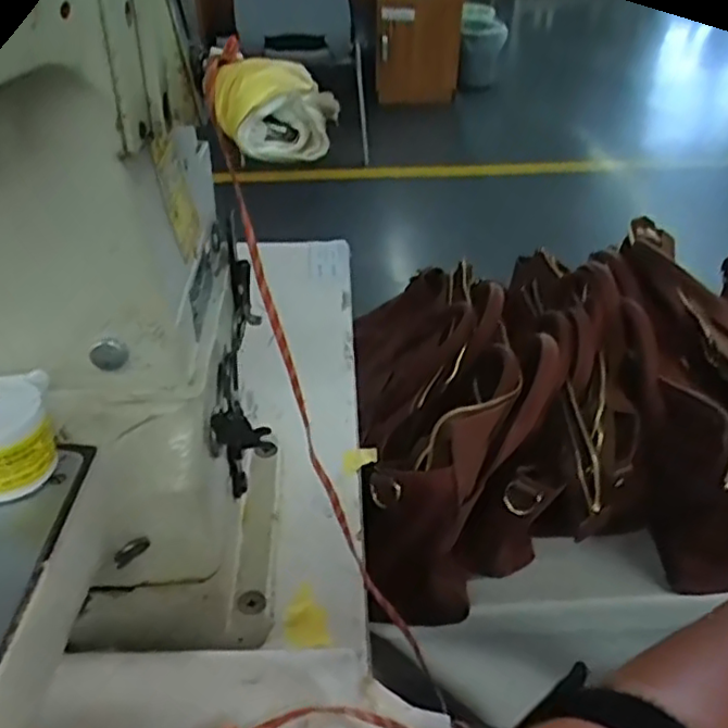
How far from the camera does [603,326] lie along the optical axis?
61.8cm

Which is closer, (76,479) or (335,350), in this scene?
(76,479)

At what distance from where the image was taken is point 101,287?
271 mm

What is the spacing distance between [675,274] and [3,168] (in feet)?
1.72

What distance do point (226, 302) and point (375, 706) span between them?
22.5cm

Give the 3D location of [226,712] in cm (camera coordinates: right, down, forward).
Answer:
(-6.4, 16.2, 32.7)

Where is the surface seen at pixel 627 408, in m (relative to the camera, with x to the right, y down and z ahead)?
(0.230, 0.038, 0.616)

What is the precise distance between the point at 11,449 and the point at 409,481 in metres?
0.32

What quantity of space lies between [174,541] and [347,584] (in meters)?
0.13

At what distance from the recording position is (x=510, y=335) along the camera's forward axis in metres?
0.63

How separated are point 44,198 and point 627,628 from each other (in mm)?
641

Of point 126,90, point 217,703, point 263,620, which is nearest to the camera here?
point 126,90

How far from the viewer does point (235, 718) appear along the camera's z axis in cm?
32.6

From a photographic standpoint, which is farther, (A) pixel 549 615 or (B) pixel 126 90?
(A) pixel 549 615

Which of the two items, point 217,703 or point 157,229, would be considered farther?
point 217,703

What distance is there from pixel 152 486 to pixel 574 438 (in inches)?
15.07

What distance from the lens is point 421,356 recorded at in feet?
2.28

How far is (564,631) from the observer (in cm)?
67.1

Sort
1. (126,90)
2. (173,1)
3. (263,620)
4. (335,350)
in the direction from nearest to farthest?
(126,90)
(173,1)
(263,620)
(335,350)

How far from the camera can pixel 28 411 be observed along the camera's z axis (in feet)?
0.82

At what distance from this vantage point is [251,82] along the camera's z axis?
0.782ft

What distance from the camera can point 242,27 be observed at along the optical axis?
249.7cm

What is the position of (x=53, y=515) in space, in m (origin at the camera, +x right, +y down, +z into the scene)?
(-0.110, 0.054, 0.251)
